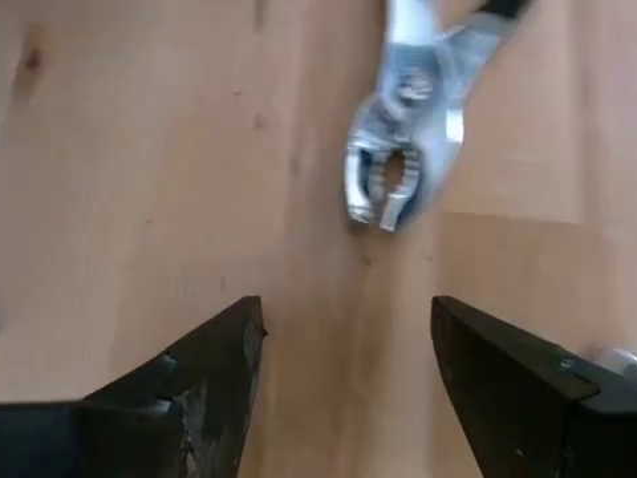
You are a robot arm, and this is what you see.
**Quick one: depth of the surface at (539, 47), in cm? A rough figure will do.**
About 14 centimetres

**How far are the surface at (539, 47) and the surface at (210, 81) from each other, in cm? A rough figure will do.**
About 11 centimetres

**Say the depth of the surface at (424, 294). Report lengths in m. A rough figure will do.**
About 0.12 metres

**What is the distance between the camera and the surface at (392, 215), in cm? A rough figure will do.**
About 12 centimetres

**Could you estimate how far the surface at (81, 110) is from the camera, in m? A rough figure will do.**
About 0.13 metres

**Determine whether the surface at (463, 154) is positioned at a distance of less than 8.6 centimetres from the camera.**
No

